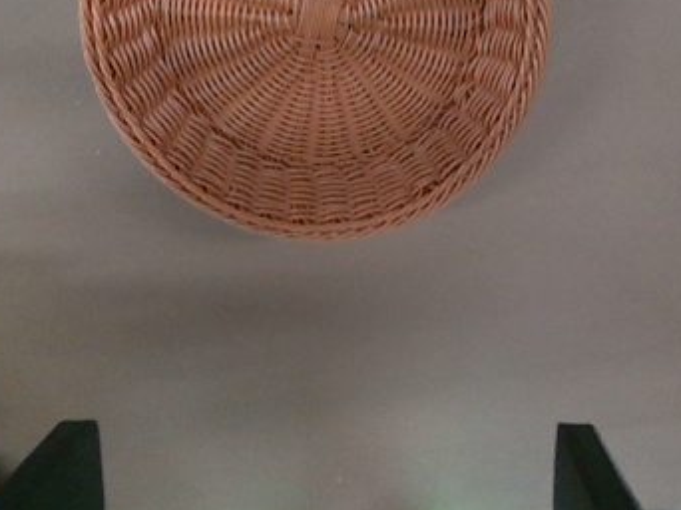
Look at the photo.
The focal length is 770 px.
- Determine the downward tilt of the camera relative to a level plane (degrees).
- 63°.
